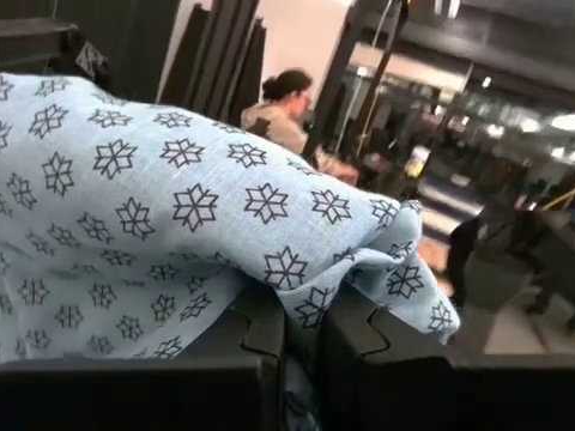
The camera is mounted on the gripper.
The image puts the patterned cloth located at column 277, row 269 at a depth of 8.0 centimeters.
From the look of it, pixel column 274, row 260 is 8.1 centimeters from the camera.
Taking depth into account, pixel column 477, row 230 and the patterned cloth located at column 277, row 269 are 41.1 centimeters apart.
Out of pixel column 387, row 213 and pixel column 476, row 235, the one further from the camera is pixel column 476, row 235.
